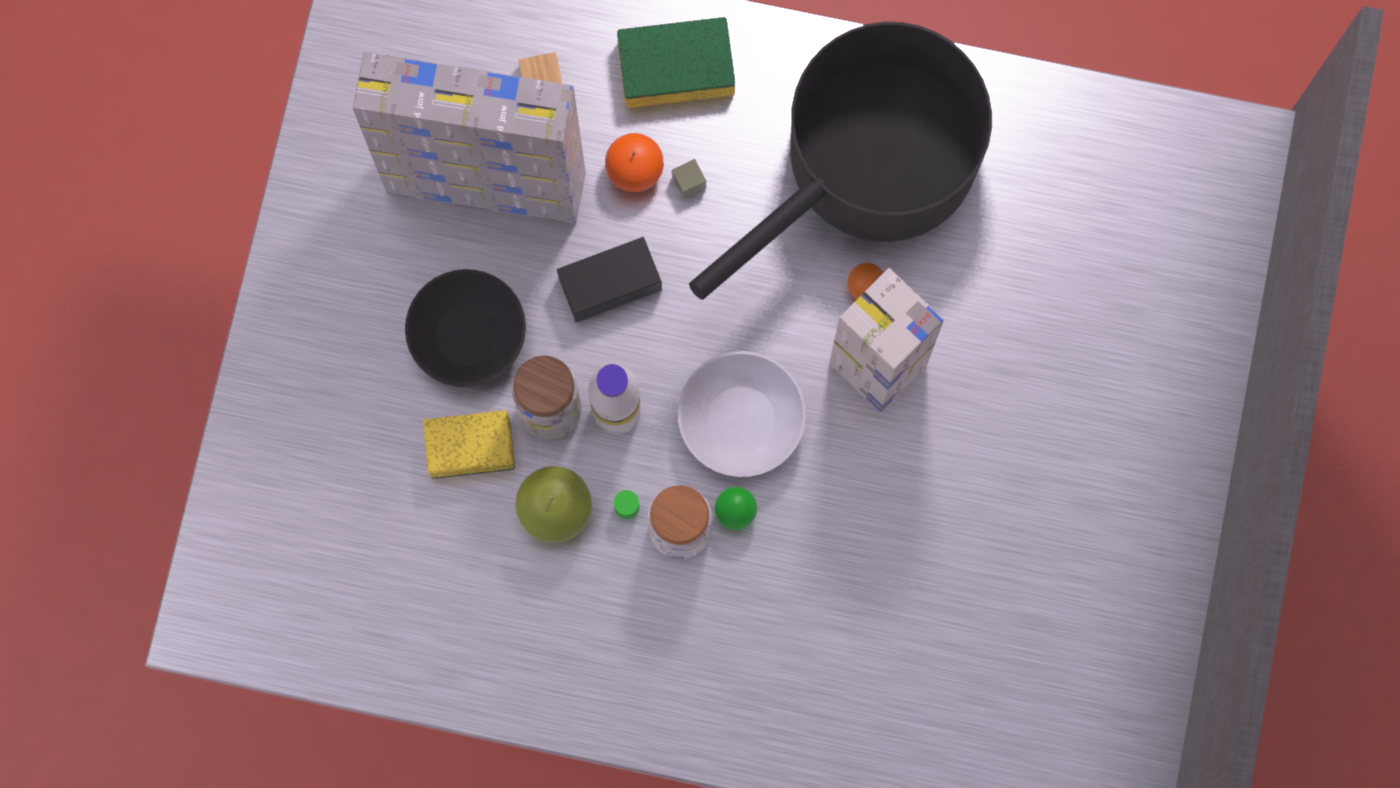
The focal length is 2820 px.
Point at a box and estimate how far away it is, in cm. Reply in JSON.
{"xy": [609, 279], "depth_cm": 284.0}
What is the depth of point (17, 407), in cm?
353.4
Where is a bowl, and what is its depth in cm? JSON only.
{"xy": [465, 328], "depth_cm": 286.5}
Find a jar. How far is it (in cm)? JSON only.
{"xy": [679, 522], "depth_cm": 273.3}
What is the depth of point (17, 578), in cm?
349.1
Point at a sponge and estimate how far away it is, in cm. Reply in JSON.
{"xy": [676, 62], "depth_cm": 288.7}
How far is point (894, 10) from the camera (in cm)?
363.9
